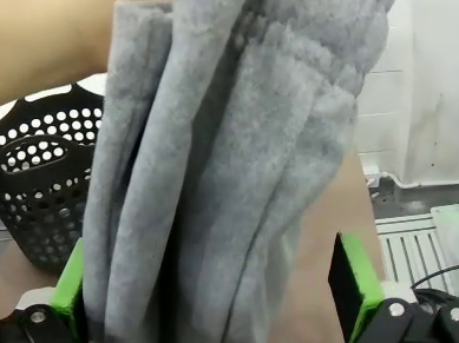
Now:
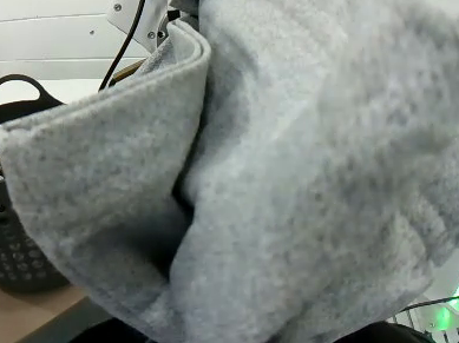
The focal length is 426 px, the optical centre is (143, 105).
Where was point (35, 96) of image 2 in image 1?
[67, 89]
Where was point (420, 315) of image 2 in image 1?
[454, 278]
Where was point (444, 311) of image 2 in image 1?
out of view
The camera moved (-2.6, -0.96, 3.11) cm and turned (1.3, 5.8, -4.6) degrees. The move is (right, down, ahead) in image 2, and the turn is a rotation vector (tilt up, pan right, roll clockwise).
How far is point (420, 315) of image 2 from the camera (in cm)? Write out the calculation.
Same point in image 1: (454, 278)
Lens distortion: too large to triangulate
Depth: about 54.6 cm
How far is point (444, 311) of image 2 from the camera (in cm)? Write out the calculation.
Same point in image 1: out of view, so can't triangulate
Depth: about 52.7 cm
